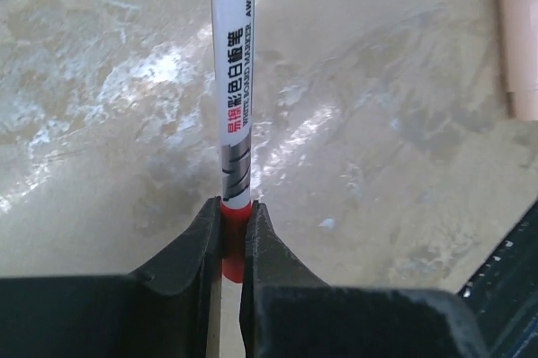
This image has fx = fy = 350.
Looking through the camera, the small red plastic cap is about 4.8 inches away.
